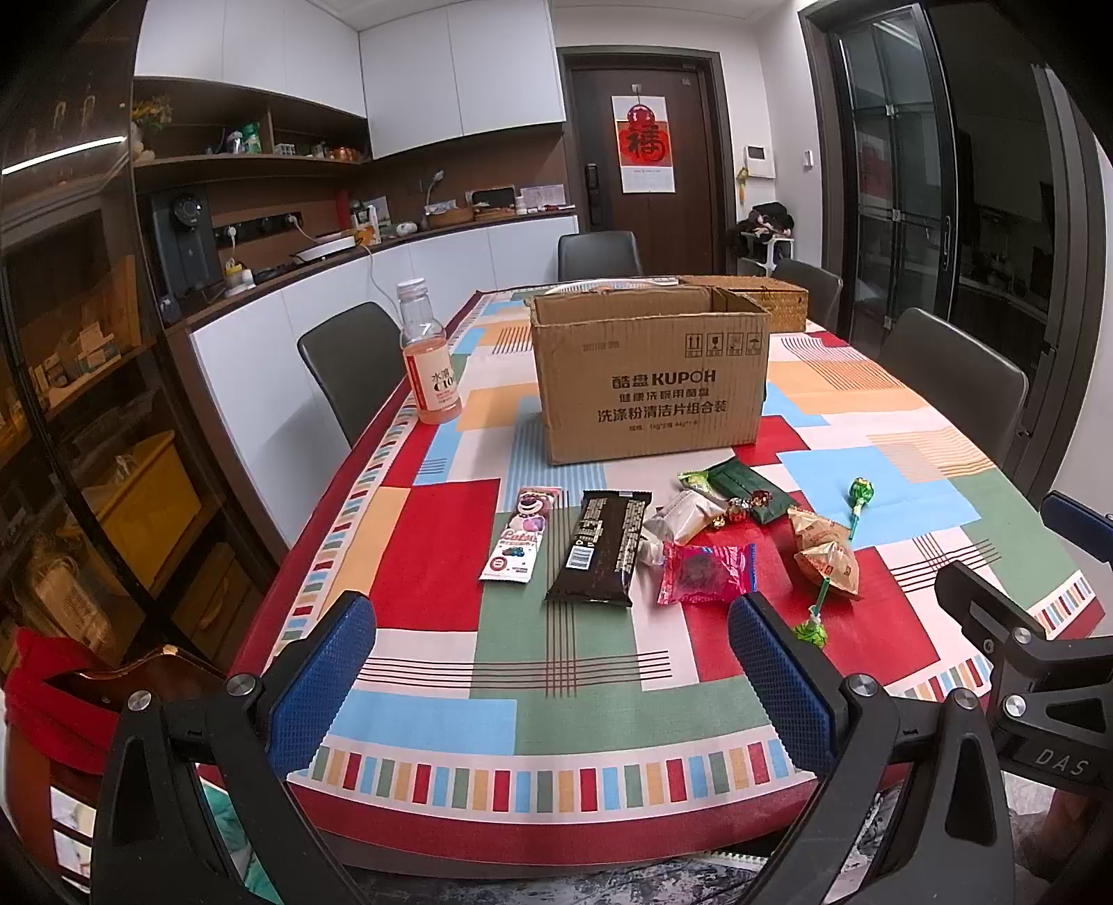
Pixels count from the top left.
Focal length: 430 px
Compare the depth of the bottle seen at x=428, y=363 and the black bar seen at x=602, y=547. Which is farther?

bottle

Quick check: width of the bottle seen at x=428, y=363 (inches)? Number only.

2.3

